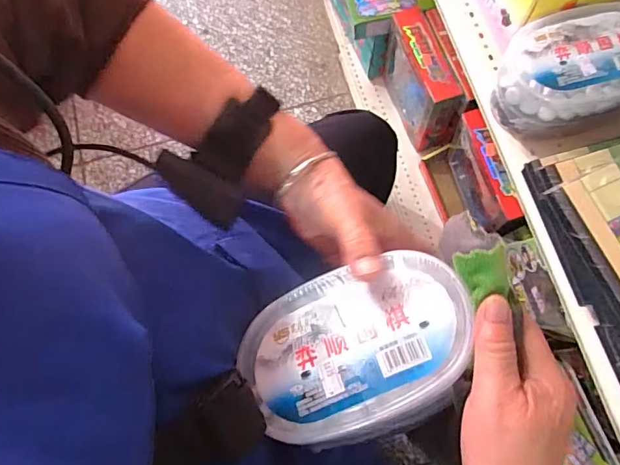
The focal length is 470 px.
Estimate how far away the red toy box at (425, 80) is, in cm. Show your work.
Endpoints: (393, 15), (449, 141)
True size ~ 26.4 cm
Size in the image = sqrt((449 - 393)**2 + (141 - 15)**2) = 138 px
Distance = focal length * true size / size in the image = 470 * 26.4 / 138 = 89.9 cm
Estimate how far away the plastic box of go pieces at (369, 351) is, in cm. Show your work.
Endpoints: (239, 373), (469, 297)
True size ~ 15.8 cm
Size in the image = sqrt((469 - 239)**2 + (373 - 297)**2) = 242 px
Distance = focal length * true size / size in the image = 470 * 15.8 / 242 = 30.7 cm
